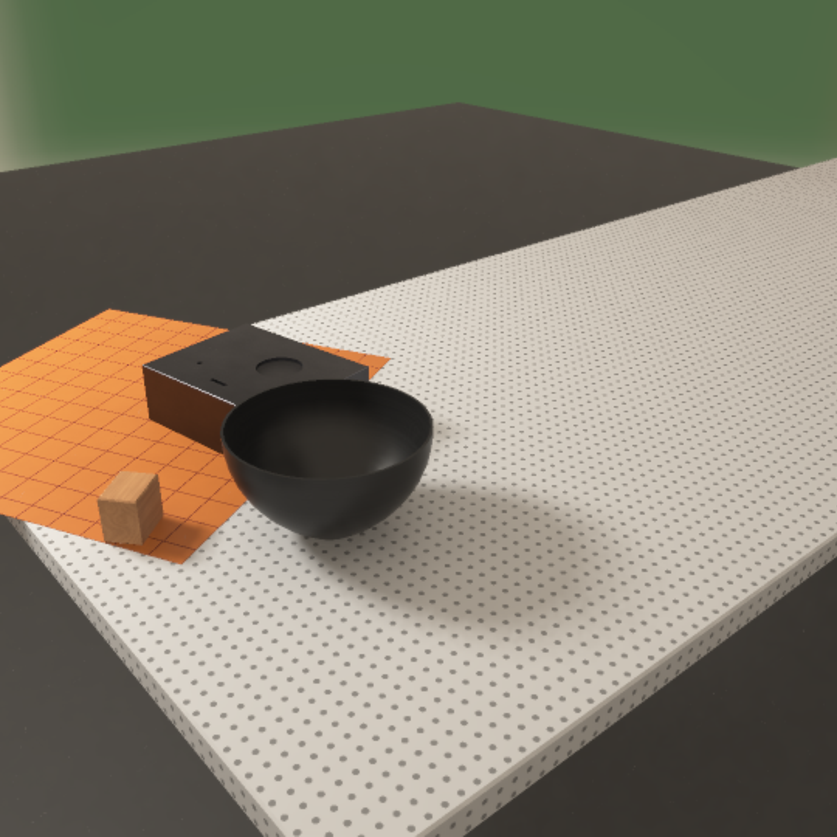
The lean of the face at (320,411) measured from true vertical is 17 degrees.
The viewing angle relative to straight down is 62 degrees.
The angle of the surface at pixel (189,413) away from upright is 0 degrees.
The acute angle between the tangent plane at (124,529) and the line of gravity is 0 degrees.
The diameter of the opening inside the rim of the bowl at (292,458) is 16.6 centimetres.
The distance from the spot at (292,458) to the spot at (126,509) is 15.2 centimetres.
